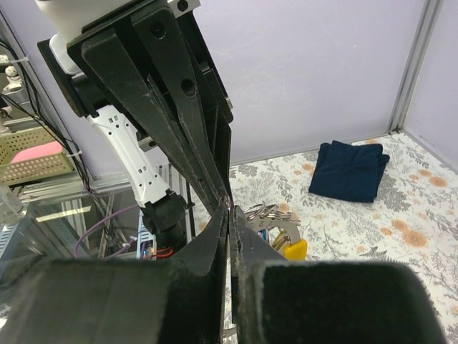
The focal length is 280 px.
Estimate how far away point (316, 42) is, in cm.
74.4
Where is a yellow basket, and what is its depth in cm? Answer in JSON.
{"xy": [53, 165], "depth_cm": 88.2}
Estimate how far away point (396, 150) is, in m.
0.836
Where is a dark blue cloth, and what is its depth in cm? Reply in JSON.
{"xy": [348, 171], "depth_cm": 73.1}
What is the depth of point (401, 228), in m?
0.624
